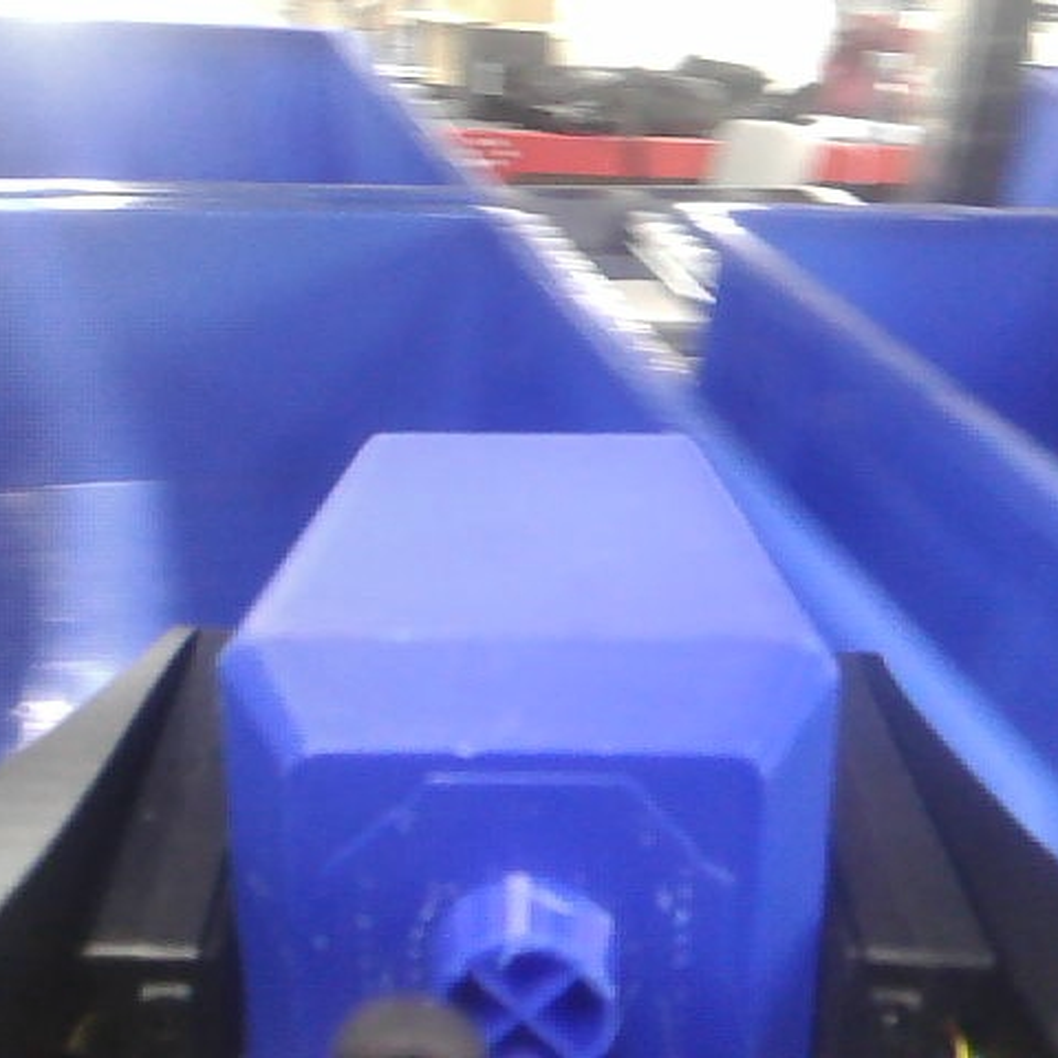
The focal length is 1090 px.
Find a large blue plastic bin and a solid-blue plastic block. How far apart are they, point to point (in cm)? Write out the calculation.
Large blue plastic bin: pixel (148, 422), depth ≈ 62.1 cm
Solid-blue plastic block: pixel (532, 664), depth ≈ 7.8 cm
Gap in the image plane ≈ 20.4 cm
Depth gap = 62.1 - 7.8 = 54.3 cm
Straight-line distance = sqrt(gap in the image plane^2 + depth gap^2) = sqrt(20.4^2 + 54.3^2) = 58.0 cm
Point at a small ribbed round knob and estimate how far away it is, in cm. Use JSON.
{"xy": [525, 999], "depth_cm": 7.2}
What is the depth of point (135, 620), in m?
0.548
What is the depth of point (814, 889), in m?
0.079
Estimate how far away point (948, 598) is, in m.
0.470
